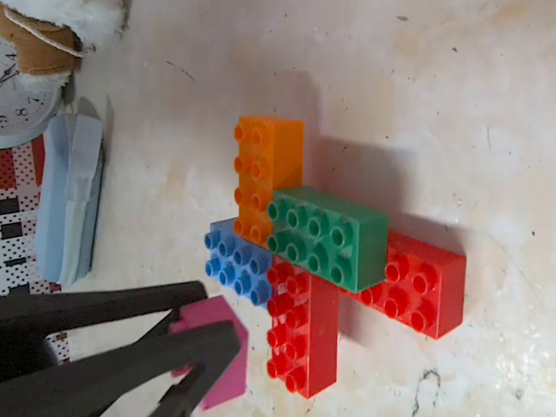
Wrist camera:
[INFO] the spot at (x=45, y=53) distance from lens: 551 millimeters
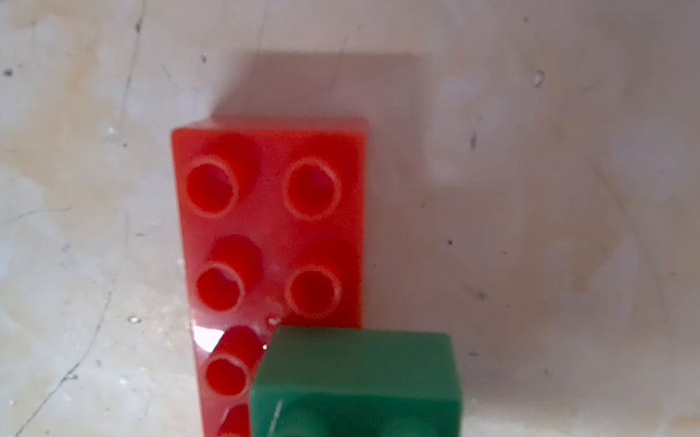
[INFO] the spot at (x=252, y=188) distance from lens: 88 millimeters
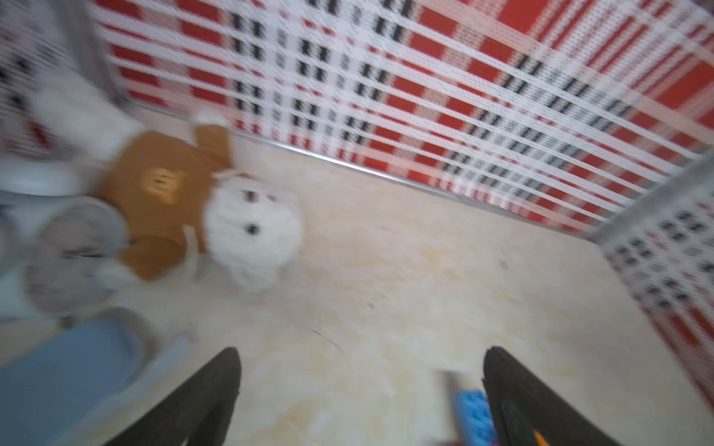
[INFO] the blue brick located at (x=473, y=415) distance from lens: 275 millimeters
